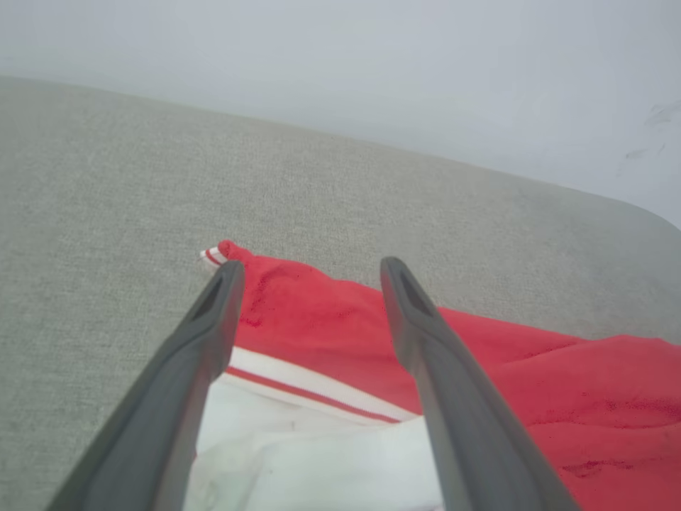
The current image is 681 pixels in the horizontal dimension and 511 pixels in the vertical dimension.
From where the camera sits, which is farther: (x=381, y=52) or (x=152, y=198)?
(x=381, y=52)

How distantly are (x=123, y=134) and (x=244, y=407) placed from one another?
26.9 cm

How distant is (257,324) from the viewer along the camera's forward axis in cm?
20.0

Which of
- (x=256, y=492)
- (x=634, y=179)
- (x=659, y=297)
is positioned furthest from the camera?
(x=634, y=179)

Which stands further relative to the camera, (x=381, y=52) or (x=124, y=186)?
(x=381, y=52)

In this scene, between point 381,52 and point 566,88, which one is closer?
point 381,52

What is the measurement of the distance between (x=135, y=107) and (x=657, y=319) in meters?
0.569

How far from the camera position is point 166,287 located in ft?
0.702

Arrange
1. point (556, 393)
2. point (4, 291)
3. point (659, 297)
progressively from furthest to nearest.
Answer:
point (659, 297)
point (556, 393)
point (4, 291)

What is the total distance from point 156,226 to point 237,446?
15.6 cm

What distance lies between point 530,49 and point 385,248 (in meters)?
0.470

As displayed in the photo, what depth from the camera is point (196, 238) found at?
0.245m

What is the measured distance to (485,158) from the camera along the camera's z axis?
2.223 feet

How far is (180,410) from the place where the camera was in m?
0.063

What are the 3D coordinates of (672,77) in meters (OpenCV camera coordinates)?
(0.583, -0.311, 0.587)

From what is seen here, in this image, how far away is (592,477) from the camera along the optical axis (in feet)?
0.680

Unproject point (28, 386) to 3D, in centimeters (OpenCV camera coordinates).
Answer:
(-15.2, 6.4, 16.1)

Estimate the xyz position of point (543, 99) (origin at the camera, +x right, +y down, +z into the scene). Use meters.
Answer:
(0.350, -0.270, 0.597)

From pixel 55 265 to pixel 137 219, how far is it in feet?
0.188

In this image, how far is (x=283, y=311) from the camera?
205 millimetres

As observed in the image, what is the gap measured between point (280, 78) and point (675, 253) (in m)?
0.607

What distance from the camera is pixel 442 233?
0.331 m

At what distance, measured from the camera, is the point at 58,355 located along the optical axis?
173 mm
